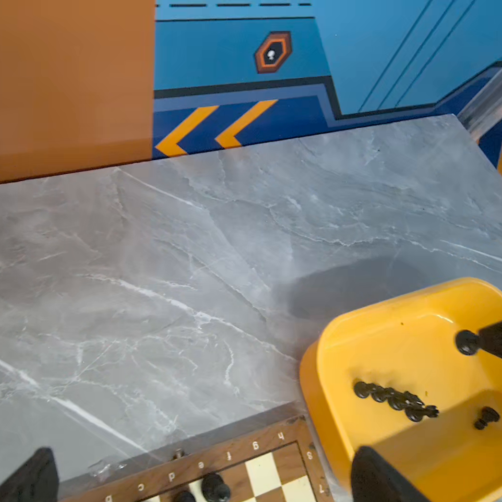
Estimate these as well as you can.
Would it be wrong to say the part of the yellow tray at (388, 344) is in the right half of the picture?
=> No
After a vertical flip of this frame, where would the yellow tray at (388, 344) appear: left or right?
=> Right
